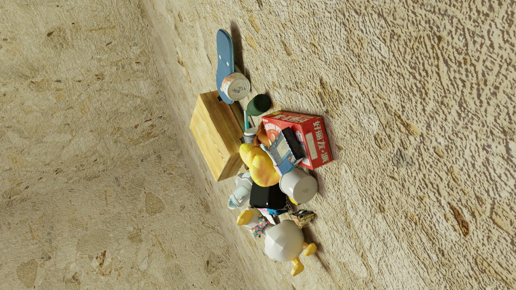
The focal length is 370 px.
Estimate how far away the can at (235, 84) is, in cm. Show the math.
Edges: (227, 76), (245, 97)
Actual span across the line of sight ≈ 8.7 cm
Span in the image = √((245 − 227)² + (97 − 76)²) = 28 px
Distance = focal length × actual span / span in the image = 370 × 8.7 / 28 = 115.0 cm
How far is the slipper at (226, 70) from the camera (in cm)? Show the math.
Edges: (225, 30), (225, 102)
Actual span across the line of sight ≈ 23.9 cm
Span in the image = 102 − 30 = 72 px
Distance = focal length × actual span / span in the image = 370 × 23.9 / 72 = 122.8 cm
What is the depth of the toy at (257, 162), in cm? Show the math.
Edges: (246, 143), (269, 186)
Actual span across the line of sight ≈ 15.1 cm
Span in the image = √((269 − 246)² + (186 − 143)²) = 49 px
Distance = focal length × actual span / span in the image = 370 × 15.1 / 49 = 114.0 cm
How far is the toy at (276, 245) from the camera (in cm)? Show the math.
Edges: (244, 209), (304, 269)
Actual span across the line of sight ≈ 27.6 cm
Span in the image = √((304 − 244)² + (269 − 209)²) = 85 px
Distance = focal length × actual span / span in the image = 370 × 27.6 / 85 = 120.1 cm
